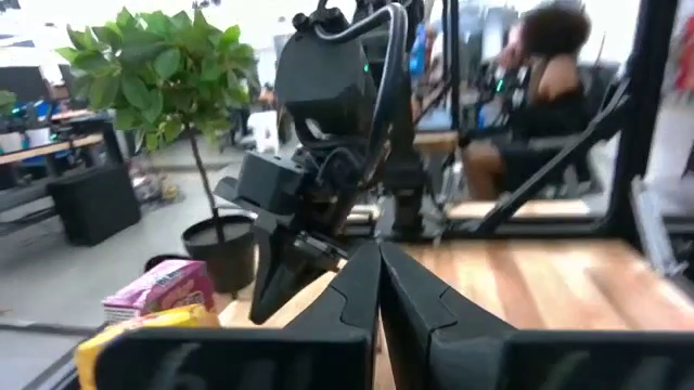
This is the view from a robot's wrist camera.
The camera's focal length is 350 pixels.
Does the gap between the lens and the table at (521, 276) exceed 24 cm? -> Yes.
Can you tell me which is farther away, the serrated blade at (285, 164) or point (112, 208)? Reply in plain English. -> There isn't a serrated blade in this view.
